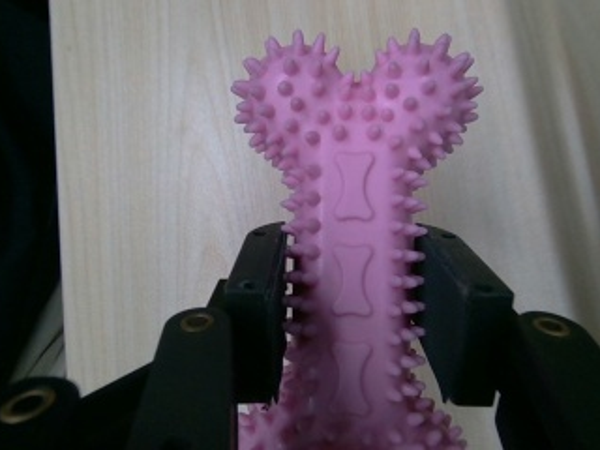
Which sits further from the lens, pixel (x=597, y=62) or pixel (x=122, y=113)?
It's pixel (x=122, y=113).

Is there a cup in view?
No, there is no cup in view.

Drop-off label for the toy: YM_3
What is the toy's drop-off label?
YM_3

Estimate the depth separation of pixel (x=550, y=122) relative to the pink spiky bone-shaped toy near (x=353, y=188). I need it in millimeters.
79 mm.

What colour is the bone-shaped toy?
Pink

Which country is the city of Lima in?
Peru

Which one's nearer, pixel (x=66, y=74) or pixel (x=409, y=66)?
Pixel (x=409, y=66).

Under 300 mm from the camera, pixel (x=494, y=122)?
Yes.

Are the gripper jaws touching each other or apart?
Apart

